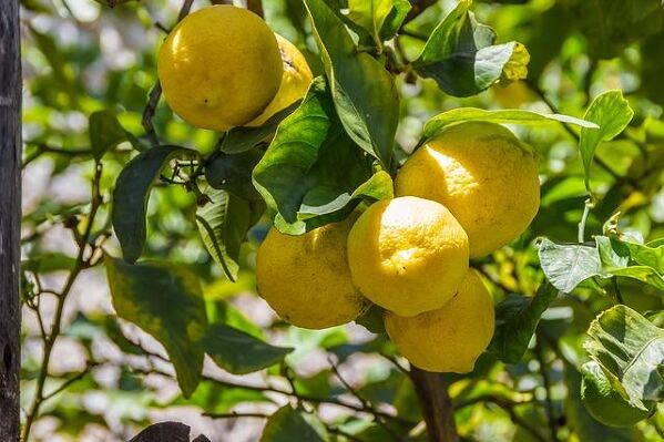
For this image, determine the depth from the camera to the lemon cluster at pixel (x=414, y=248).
Roughly 85.6 cm.

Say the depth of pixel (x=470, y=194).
Roughly 89.8 cm.

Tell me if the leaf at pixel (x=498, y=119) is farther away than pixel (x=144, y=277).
Nope.

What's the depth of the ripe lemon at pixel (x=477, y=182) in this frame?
Roughly 90.1 cm.

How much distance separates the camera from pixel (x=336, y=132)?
Roughly 91.7 cm.

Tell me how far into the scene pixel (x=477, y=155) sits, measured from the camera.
Roughly 90.3 cm.

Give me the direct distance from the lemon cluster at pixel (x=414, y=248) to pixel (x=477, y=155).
Roughly 7.6 cm.

